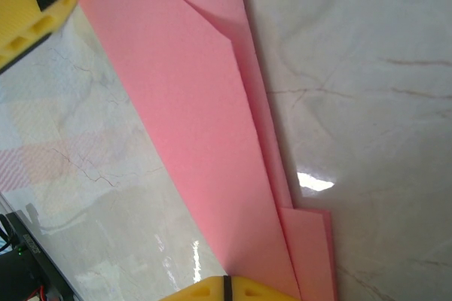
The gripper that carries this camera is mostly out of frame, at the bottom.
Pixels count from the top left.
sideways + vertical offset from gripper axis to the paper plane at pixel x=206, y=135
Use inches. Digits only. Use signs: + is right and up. (-0.2, 1.9)
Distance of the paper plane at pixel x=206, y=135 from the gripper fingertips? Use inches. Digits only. 2.0
